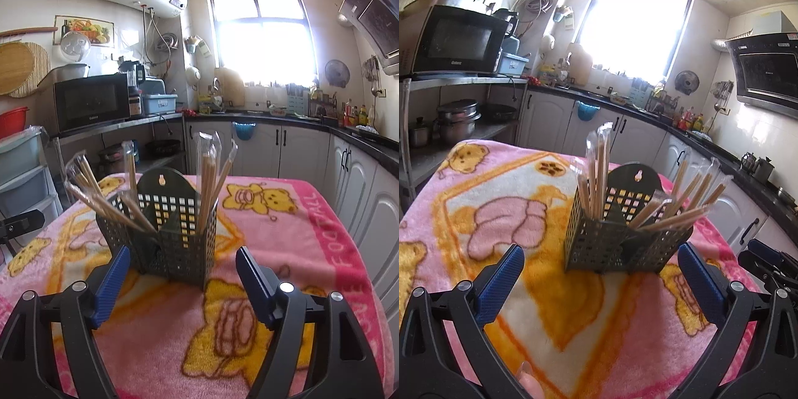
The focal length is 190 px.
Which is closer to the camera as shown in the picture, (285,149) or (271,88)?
(285,149)

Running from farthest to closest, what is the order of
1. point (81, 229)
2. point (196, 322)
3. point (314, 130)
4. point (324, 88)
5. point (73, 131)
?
point (324, 88), point (314, 130), point (73, 131), point (81, 229), point (196, 322)

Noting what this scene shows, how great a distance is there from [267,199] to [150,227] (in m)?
0.39

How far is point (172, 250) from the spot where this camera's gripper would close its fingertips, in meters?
0.13

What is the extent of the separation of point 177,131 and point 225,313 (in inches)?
65.31

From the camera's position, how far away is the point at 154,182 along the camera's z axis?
0.29 metres

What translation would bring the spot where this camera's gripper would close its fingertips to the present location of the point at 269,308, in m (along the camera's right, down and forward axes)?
(0.043, 0.009, -0.059)

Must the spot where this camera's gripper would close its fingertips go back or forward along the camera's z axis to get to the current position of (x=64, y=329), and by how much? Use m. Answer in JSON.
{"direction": "back", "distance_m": 0.085}

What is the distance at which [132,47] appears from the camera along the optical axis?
1.26 m

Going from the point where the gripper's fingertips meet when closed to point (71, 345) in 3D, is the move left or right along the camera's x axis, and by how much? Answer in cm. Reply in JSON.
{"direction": "left", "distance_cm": 3.2}

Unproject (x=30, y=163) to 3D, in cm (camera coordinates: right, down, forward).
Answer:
(-73.3, -16.4, 56.7)

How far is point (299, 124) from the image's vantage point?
1.24 metres

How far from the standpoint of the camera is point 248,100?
1.82 metres

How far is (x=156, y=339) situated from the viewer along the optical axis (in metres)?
0.19

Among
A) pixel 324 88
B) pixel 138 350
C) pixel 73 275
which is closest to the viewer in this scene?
pixel 138 350

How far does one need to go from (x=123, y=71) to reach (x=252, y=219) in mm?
1232

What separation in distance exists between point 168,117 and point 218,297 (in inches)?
54.65

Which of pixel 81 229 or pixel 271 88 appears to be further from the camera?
pixel 271 88

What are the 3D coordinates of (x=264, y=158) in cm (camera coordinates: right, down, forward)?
(54.2, -34.2, 148.3)

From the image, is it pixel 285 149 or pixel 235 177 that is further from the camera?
pixel 285 149

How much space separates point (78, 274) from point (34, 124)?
1.06 metres

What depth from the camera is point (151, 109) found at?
1.28m

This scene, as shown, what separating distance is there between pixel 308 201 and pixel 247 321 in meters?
0.41

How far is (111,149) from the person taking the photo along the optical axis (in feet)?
3.54

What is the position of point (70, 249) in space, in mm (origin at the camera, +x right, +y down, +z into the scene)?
(-290, 115, 344)

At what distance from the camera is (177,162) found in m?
1.79

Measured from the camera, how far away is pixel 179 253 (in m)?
0.25
